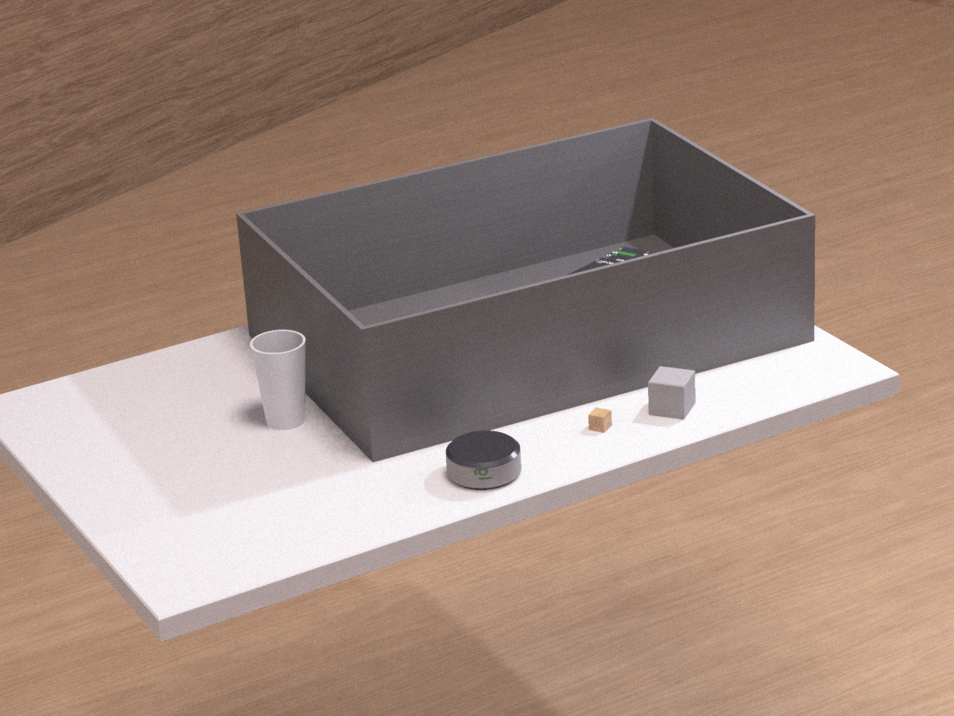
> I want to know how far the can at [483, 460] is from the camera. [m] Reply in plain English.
Looks like 2.74m.
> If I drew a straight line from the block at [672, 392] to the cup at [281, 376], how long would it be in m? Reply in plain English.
Roughly 0.46m.
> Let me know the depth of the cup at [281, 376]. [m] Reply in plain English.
I'd say 2.87m.
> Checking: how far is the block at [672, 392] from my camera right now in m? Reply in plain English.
I'd estimate 2.86m.
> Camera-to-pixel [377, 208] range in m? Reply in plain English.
I'd estimate 3.15m.
